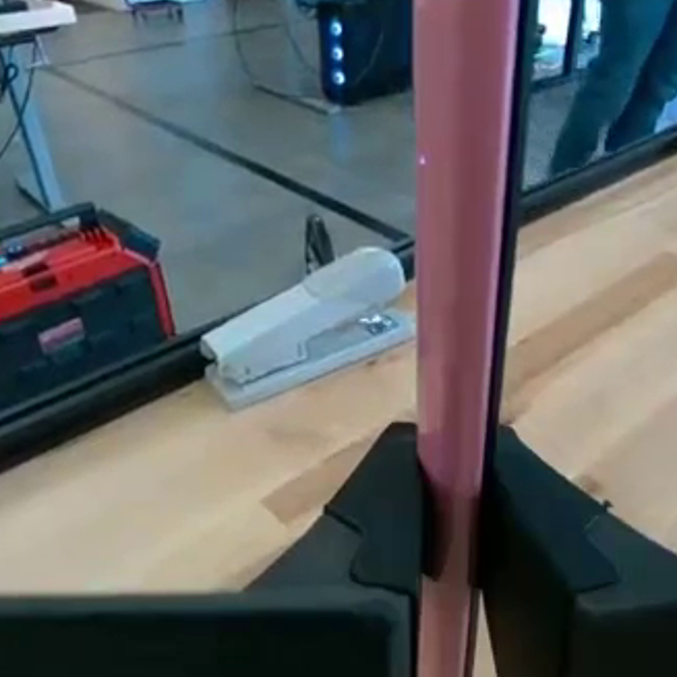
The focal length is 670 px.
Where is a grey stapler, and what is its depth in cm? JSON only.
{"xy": [330, 324], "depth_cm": 36.9}
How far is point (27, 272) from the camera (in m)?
1.390
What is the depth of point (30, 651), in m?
0.035
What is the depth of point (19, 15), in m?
1.976
